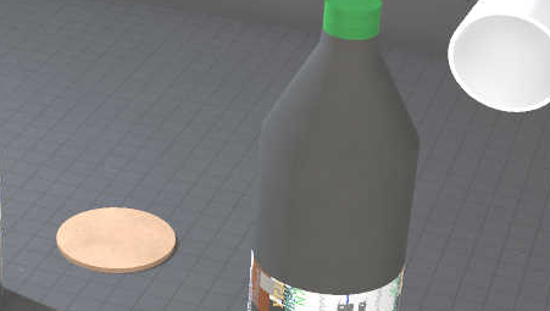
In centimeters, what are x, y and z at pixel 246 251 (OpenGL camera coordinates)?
(-2.2, -7.5, -115.2)

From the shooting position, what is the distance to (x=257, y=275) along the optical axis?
2.769 ft

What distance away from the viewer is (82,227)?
3.805ft

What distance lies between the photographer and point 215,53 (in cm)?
148.9

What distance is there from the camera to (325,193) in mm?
791

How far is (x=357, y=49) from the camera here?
2.569ft

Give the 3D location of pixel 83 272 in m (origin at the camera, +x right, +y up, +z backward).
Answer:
(-0.144, -0.088, -1.109)

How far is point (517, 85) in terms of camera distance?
915 mm

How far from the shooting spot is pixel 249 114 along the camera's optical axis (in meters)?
1.370

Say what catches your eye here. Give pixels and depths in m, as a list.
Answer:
- coaster (116,239): 1.147 m
- bottle (329,251): 0.807 m
- cup (516,46): 0.940 m

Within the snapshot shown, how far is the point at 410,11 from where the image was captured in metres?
1.510
